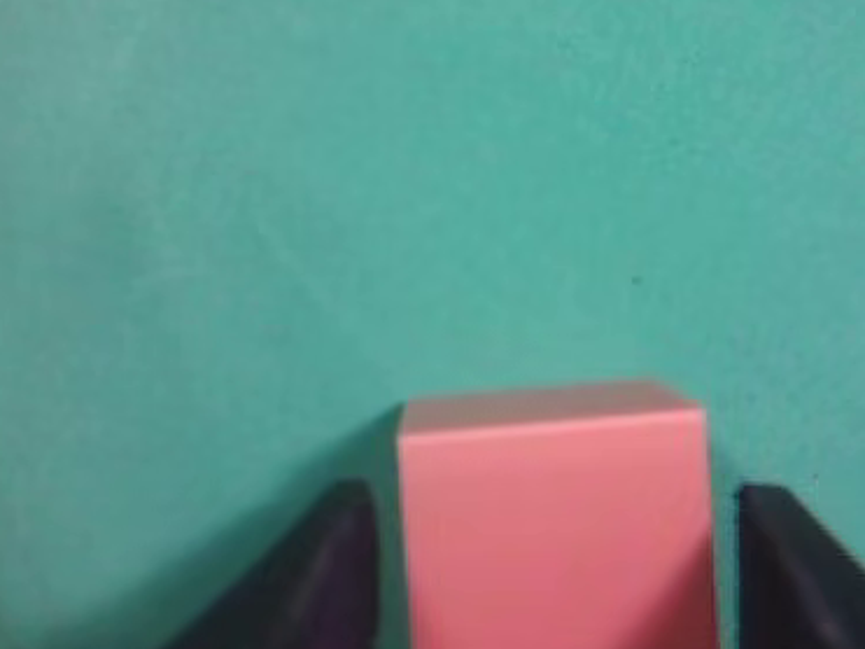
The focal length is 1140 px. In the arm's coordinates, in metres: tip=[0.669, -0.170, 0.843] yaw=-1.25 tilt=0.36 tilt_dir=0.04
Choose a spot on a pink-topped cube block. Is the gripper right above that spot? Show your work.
Pink-topped cube block: at (558, 556)
Where the gripper would land: (551, 485)
Gap right in the image: about 0.000 m
Gap up in the image: about -0.005 m
Image right, in the arm's axes = (cos(yaw), sin(yaw)) = (cos(-1.25), sin(-1.25)) = (0.315, -0.949)
Image up, in the arm's axes = (-sin(yaw), cos(yaw)) = (0.949, 0.315)
Move = gap right * image right + gap up * image up = 0.000 * (0.315, -0.949) + (-0.005) * (0.949, 0.315) = (-0.005, -0.002) m
New position = tip + move = (0.669, -0.170) + (-0.005, -0.002) = (0.664, -0.172) m
Length of the move = sqrt((-0.005)^2 + (-0.002)^2) = 0.005 m
Lined up (within 0.02 m)? 0.005 < 0.02, so yes
